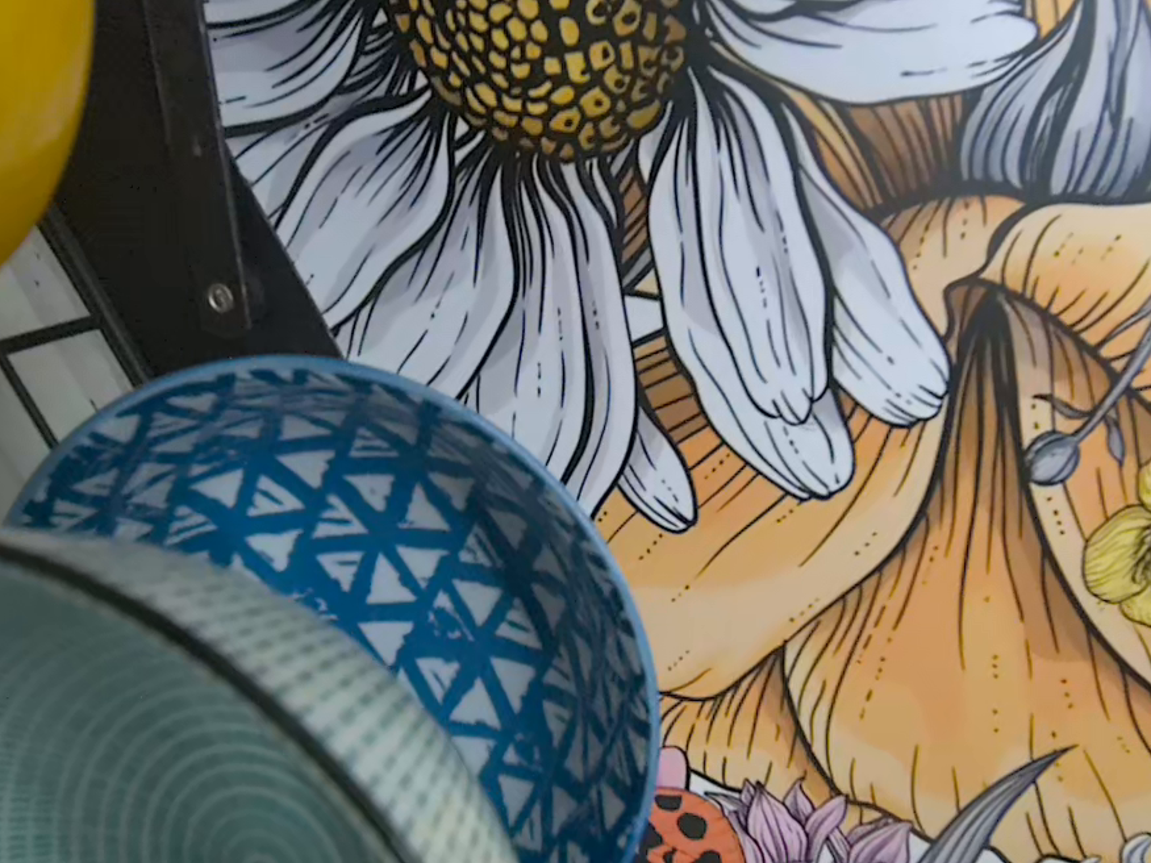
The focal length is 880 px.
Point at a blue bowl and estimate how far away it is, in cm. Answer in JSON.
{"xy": [393, 575], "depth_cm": 19.1}
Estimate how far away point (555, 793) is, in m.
0.175
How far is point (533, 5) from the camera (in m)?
0.252
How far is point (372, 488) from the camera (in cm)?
18.1
